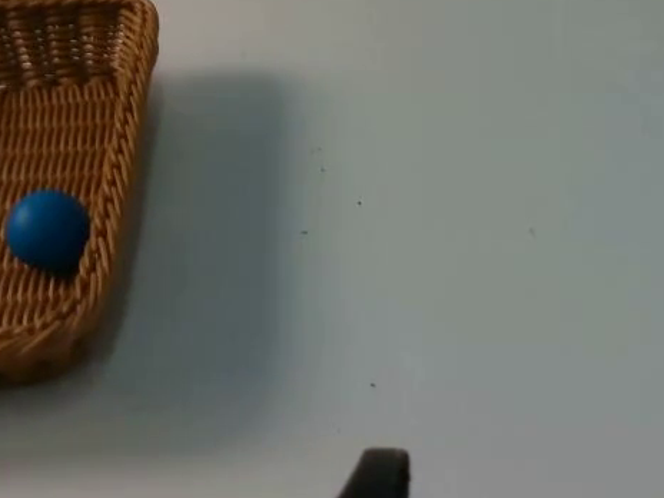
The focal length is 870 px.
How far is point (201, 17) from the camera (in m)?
0.691
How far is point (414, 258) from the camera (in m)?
0.522
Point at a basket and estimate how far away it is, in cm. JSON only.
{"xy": [70, 52], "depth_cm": 60.4}
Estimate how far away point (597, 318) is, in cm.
49.1
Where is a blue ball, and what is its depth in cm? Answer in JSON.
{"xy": [49, 223], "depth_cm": 47.5}
